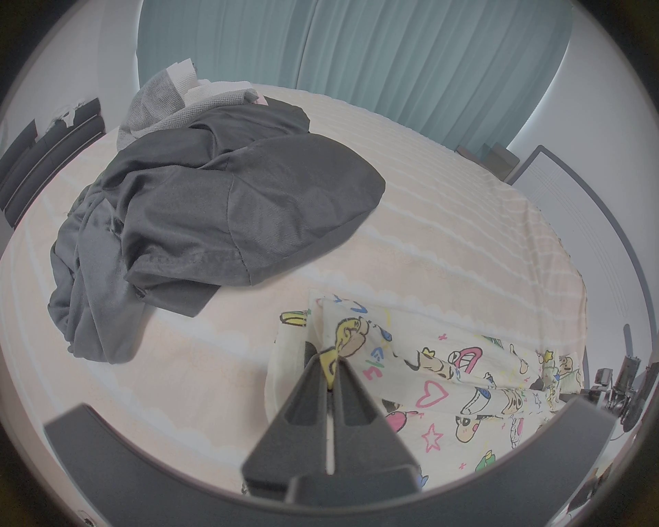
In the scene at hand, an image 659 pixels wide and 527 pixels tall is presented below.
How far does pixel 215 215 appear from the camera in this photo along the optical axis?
101 millimetres

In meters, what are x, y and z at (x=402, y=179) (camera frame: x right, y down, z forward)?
(0.148, -0.170, 0.324)

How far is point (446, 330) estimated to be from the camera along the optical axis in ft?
0.49

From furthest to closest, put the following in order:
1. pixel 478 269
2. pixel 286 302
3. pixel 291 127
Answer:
pixel 478 269, pixel 291 127, pixel 286 302

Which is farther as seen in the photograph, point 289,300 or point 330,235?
point 330,235

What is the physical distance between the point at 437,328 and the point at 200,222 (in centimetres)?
20.9

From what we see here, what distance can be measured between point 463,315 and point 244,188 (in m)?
0.26

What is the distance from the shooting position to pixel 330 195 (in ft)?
0.61

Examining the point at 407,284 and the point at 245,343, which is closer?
the point at 245,343

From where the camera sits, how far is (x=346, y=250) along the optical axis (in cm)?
18.2

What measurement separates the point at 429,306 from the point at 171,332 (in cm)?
23.5

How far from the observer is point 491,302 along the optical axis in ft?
0.67

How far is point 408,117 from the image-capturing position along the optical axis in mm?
988

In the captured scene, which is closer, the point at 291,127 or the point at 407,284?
the point at 407,284

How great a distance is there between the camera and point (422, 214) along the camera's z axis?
0.27 metres

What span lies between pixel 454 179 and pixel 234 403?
71.3 centimetres

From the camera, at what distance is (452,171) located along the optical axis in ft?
1.74

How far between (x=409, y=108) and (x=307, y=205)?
1416 millimetres

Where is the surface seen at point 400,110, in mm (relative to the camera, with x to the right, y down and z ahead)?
(508, -1079, 963)

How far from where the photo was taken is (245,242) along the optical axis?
111 millimetres

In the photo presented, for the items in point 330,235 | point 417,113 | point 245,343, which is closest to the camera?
point 245,343

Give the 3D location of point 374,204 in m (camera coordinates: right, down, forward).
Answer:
(0.059, -0.076, 0.219)

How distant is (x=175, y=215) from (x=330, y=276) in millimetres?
126
